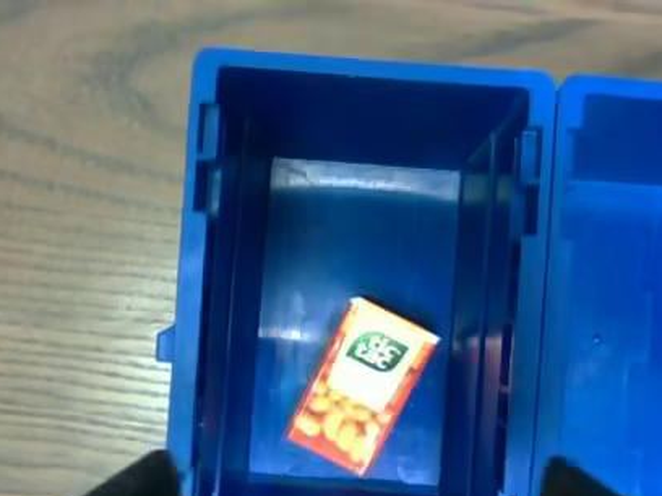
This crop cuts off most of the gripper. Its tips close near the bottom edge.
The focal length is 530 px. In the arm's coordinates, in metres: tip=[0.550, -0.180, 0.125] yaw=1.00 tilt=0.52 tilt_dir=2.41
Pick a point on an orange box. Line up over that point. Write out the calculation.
Orange box: pixel (382, 347)
Going straight down, the gripper lands at: (341, 402)
Gap right in the image ~ 0.014 m
Gap up in the image ~ 0.020 m
Image right, in the arm's axes = (cos(yaw), sin(yaw)) = (cos(1.00), sin(1.00)) = (0.540, 0.841)
Image up, in the arm's axes = (-sin(yaw), cos(yaw)) = (-0.841, 0.540)
Move = gap right * image right + gap up * image up = 0.014 * (0.540, 0.841) + 0.020 * (-0.841, 0.540) = (-0.009, 0.023) m
Goal = tip + move = (0.550, -0.180) + (-0.009, 0.023) = (0.541, -0.157) m
Length of the move = sqrt((-0.009)**2 + 0.023**2) = 0.025 m
Lined up before the move (within 0.02 m)? 0.025 >= 0.02, so no
